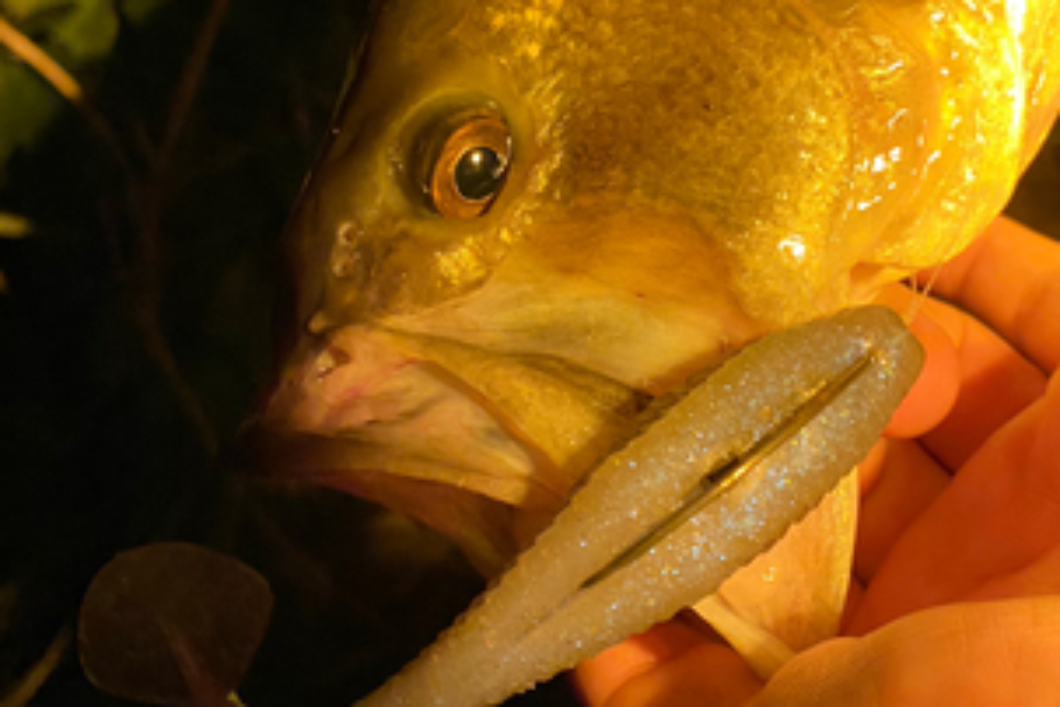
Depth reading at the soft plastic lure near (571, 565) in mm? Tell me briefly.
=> Approximately 137 mm.
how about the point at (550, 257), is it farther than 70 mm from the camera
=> yes
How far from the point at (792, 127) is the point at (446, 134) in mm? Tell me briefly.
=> About 44 mm, straight-line.
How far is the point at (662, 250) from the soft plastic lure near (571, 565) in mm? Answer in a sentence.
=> I'd say 41 mm.
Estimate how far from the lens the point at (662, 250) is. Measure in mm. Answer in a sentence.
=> I'd estimate 155 mm.
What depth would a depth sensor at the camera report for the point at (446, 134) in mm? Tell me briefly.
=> About 156 mm.
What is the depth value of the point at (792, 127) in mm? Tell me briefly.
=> Roughly 159 mm.
